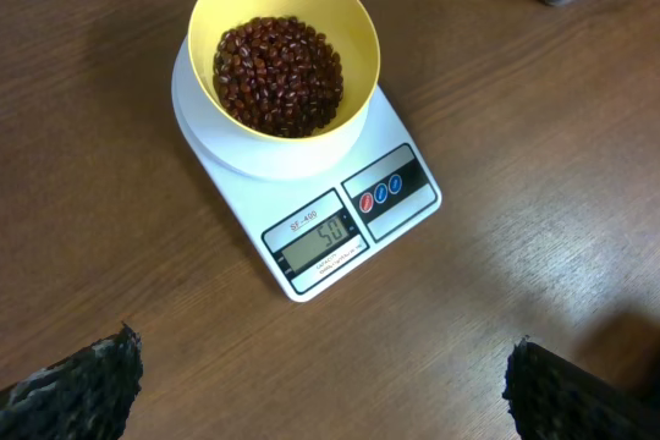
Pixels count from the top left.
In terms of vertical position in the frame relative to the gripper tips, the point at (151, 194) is further up.
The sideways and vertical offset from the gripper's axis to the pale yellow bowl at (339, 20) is 0.2 inches right and 3.0 inches up.
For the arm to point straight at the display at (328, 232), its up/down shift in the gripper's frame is 2.8 inches down.
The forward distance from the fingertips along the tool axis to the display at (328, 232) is 7.9 inches.
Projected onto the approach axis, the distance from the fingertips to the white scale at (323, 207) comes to 8.2 inches.
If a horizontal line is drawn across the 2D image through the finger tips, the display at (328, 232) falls above it.
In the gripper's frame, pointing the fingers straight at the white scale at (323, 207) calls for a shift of 0.2 inches left and 2.1 inches down.
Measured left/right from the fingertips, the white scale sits 0.2 inches left.
